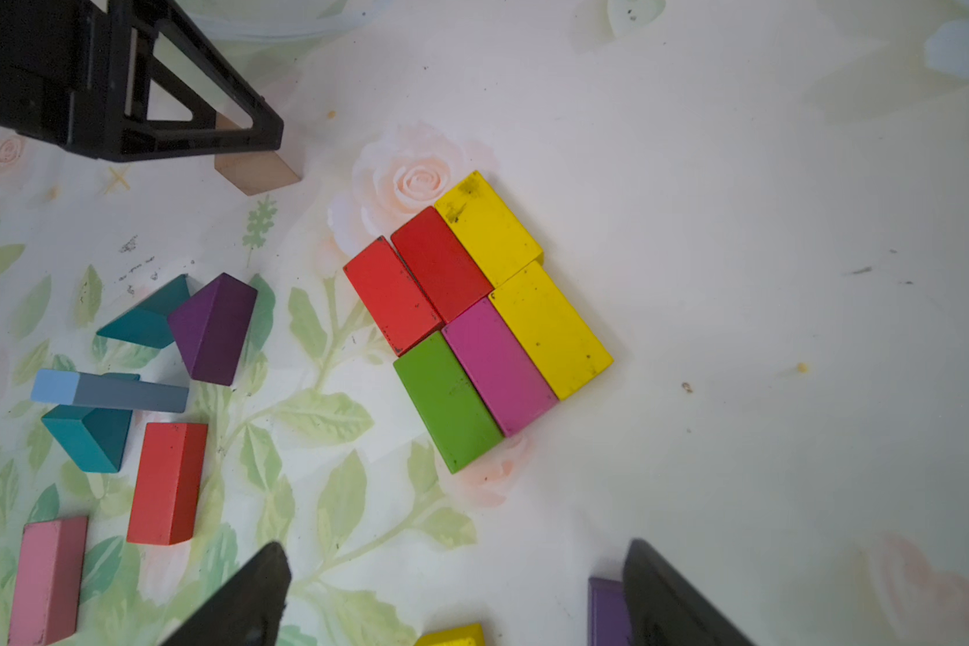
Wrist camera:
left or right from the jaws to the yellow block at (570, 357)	Right
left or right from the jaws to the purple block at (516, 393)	Right
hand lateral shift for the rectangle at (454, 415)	Left by 0.001 m
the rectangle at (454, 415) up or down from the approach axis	Down
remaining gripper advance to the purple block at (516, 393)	0.091 m
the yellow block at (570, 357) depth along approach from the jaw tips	0.097 m
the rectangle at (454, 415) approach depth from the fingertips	0.090 m
